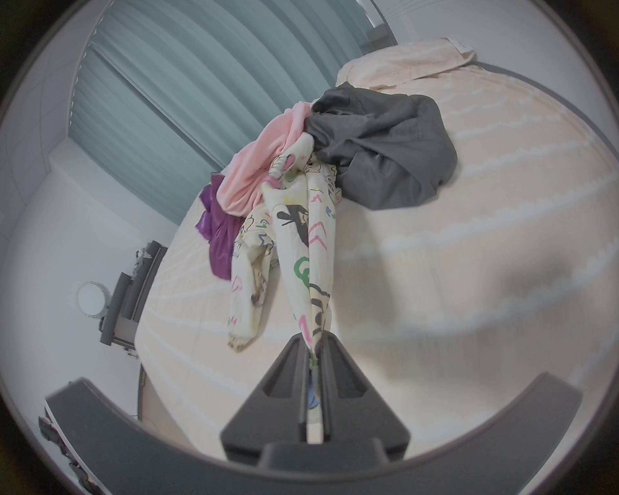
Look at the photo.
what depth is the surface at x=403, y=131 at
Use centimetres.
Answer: around 14.4cm
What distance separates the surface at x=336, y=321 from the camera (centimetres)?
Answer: around 14.5cm
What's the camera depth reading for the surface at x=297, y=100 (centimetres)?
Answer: around 100.3cm
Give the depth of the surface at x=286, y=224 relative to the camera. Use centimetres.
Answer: around 12.0cm
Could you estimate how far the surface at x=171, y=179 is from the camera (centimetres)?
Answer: around 158.3cm
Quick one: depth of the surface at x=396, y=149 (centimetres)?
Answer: around 13.9cm
